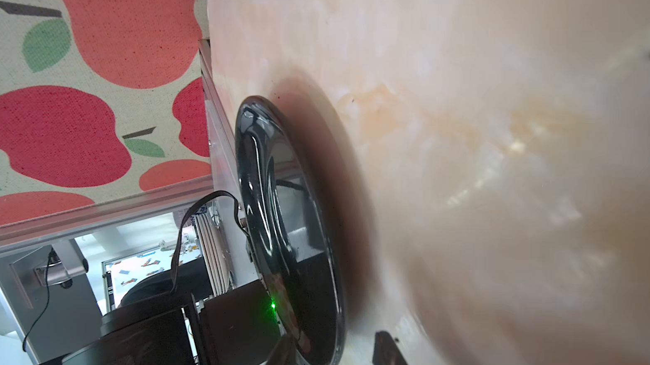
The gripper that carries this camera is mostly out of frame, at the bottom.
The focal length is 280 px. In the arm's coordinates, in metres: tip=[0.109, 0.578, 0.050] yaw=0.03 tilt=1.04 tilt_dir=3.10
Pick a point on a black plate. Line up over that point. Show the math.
Black plate: at (275, 209)
Where the gripper would land: (397, 310)
Error right in the image ≈ -0.093 m
Error up in the image ≈ 0.005 m
Image right, in the arm's axes = (cos(yaw), sin(yaw)) = (cos(0.03), sin(0.03)) = (1.000, 0.030)
Image up, in the arm's axes = (-sin(yaw), cos(yaw)) = (-0.030, 1.000)
Move = error right × image right + error up × image up = -0.093 × (1.000, 0.030) + 0.005 × (-0.030, 1.000) = (-0.093, 0.002) m
New position = tip + move = (0.109, 0.578) + (-0.093, 0.002) = (0.016, 0.580) m
Length of the move = √((-0.093)² + 0.002²) = 0.093 m
Already lined up (within 0.02 m)? 0.093 ≥ 0.02, so no
